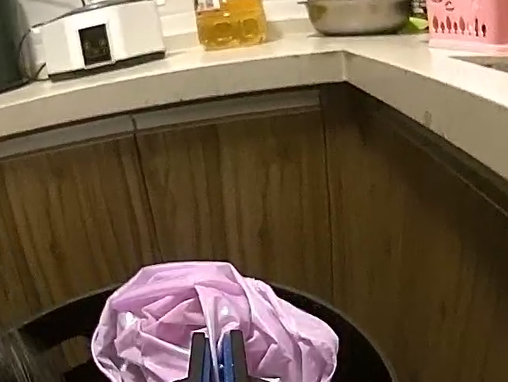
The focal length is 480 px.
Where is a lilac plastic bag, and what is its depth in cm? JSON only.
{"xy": [150, 320], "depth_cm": 14.1}
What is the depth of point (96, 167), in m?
0.76
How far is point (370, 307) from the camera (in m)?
0.82
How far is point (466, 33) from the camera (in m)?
0.58
